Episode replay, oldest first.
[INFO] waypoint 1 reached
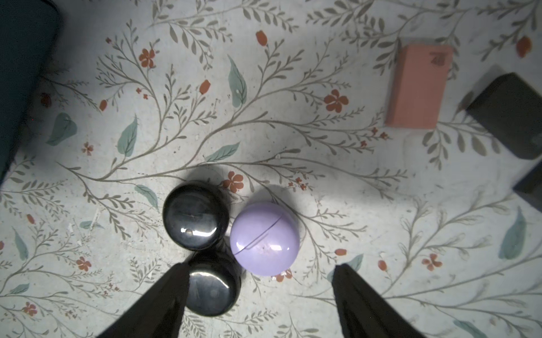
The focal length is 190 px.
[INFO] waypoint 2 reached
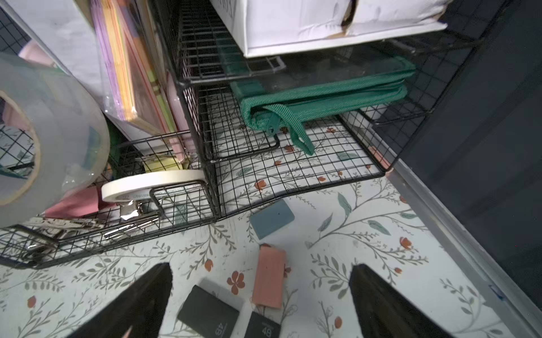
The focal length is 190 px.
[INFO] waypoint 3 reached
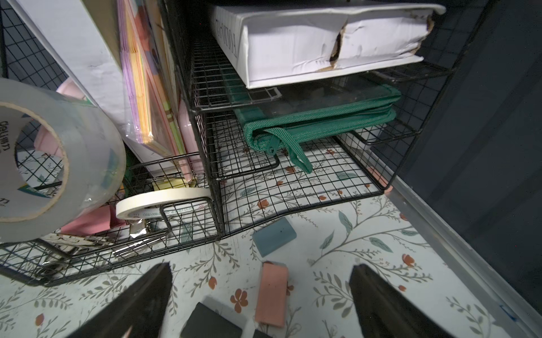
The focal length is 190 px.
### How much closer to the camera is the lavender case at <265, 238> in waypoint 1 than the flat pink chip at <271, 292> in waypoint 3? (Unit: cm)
4.4 cm

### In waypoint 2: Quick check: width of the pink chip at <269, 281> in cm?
~2.4 cm

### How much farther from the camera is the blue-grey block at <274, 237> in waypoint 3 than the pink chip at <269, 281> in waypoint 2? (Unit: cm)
4.4 cm

